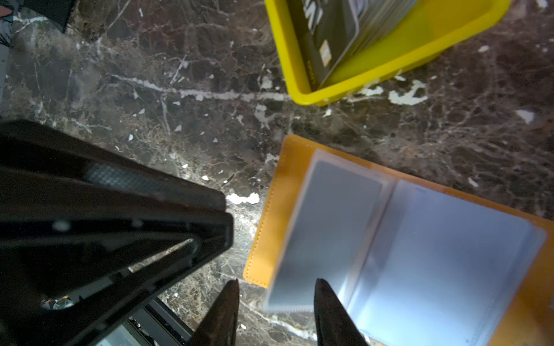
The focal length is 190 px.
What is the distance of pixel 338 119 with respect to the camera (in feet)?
0.454

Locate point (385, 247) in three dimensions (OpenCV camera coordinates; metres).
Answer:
(0.069, 0.040, 0.122)

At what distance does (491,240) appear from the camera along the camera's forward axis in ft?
0.343

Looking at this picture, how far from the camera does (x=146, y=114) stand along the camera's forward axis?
20.6 centimetres

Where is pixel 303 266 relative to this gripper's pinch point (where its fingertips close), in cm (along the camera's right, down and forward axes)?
(1.8, -0.3, 1.9)

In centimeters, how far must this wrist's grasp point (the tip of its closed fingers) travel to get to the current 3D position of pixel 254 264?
6.8

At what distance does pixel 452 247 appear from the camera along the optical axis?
0.110 metres

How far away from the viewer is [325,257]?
0.118m

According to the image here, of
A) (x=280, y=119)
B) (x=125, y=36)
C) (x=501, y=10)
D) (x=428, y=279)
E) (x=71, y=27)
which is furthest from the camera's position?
(x=71, y=27)

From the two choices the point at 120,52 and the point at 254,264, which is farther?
the point at 120,52

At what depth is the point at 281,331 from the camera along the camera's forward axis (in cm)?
15.9

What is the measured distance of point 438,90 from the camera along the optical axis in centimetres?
11.8

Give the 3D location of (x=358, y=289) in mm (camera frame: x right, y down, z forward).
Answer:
(54, 67, 128)

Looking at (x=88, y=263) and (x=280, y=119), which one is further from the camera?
(x=280, y=119)

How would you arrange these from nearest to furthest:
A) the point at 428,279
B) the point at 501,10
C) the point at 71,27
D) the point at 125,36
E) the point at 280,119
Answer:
1. the point at 501,10
2. the point at 428,279
3. the point at 280,119
4. the point at 125,36
5. the point at 71,27

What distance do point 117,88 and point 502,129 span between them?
334 mm

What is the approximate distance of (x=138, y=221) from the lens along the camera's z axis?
0.188 ft

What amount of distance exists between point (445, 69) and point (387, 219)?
9.1 cm

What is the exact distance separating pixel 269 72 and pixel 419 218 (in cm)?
14.2

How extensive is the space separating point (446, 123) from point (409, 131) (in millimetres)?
19

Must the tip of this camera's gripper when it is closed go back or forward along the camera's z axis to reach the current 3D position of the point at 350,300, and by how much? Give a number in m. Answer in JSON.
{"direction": "forward", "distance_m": 0.035}

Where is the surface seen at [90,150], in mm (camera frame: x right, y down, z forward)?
(-69, -10, 72)

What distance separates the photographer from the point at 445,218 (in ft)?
0.363

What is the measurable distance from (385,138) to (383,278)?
8.4cm

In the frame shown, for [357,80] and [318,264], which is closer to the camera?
[357,80]

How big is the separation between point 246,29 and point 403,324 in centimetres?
22.9

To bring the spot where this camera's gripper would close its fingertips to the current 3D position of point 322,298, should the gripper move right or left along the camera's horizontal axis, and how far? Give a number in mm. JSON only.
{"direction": "right", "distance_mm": 20}
